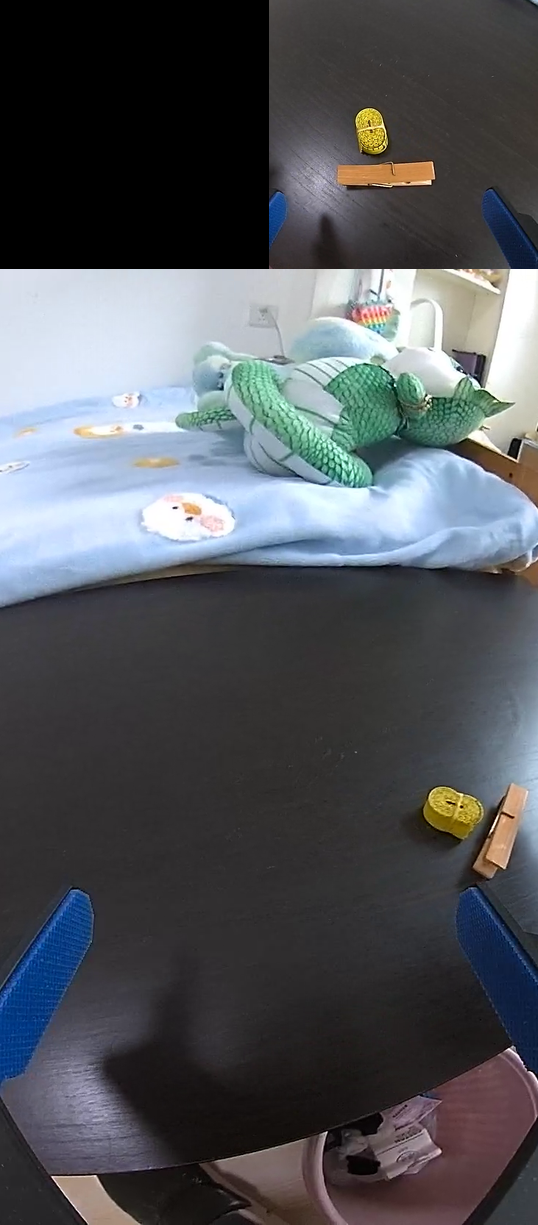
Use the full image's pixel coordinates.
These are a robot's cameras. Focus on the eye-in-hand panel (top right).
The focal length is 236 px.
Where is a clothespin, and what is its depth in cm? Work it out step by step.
Pixel: (386, 174)
Opposite edges: (336, 177), (435, 172)
Size in pixels = √((435 - 336)² + (177 - 172)²) = 99 px
Physical size ≈ 6.2 cm
Distance from the camera = focal length × physical size / size in pixels = 236 × 6.2 / 99 = 14.8 cm
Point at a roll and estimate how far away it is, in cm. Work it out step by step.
Pixel: (371, 136)
Opposite edges: (367, 108), (375, 154)
Size in pixels = √((375 - 367)² + (154 - 108)²) = 47 px
Physical size ≈ 3.3 cm
Distance from the camera = focal length × physical size / size in pixels = 236 × 3.3 / 47 = 16.6 cm
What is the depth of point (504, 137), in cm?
16.3
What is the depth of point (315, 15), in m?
0.223
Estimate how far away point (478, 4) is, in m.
0.229
